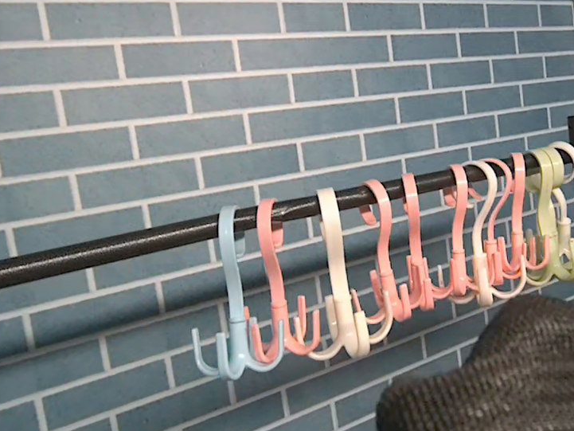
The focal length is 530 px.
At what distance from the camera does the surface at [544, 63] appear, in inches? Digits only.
33.1
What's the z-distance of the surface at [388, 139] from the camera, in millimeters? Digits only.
746
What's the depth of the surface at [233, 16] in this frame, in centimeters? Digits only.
66.0
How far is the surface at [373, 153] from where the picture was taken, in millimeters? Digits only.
740
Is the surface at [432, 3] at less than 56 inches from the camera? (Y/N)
Y
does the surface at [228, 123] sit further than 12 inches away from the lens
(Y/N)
Y
